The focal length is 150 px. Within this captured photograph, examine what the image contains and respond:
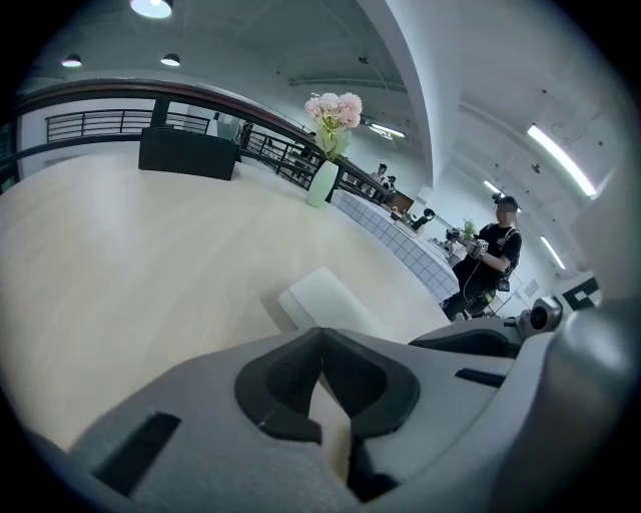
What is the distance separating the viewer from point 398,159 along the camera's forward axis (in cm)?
426.2

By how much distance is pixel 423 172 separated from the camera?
3.961 m

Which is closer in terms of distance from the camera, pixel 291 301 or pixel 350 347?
pixel 350 347

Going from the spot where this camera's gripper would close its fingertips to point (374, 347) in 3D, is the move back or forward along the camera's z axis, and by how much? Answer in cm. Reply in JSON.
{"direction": "back", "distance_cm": 3.7}

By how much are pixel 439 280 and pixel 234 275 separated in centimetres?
101.3

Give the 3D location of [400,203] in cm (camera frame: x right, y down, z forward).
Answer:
(274.7, -173.2, 474.6)

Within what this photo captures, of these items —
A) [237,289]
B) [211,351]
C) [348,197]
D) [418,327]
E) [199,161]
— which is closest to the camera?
[211,351]

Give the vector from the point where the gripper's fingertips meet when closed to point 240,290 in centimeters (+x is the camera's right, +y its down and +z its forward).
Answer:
(-7.7, -2.2, 1.0)

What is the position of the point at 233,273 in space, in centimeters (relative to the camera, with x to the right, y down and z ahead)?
(-8.1, 1.8, 12.9)

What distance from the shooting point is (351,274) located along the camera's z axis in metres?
0.227

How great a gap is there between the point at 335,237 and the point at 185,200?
0.871 feet

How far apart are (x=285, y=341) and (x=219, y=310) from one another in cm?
5.8

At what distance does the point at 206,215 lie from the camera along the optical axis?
16.8 cm

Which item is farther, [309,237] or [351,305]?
[309,237]

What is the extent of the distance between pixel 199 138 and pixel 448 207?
5.628 metres

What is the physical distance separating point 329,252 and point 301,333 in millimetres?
162

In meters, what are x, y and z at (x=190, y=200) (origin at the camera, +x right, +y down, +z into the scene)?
(-0.189, -0.077, 0.173)

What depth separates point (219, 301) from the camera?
0.103 m

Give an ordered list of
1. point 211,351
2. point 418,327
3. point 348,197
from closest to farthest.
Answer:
point 211,351 < point 418,327 < point 348,197

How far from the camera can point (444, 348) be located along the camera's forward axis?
106 millimetres

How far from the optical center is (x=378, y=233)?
3.198ft

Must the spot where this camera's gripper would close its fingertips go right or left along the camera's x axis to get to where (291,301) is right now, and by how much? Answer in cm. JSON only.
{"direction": "left", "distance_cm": 3.3}

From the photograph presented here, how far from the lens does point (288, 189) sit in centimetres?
43.2

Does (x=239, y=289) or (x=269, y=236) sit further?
(x=269, y=236)

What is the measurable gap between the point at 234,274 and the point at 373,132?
6.348m

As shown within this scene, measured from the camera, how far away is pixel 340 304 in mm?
131

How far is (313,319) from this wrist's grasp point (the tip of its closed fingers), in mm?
16
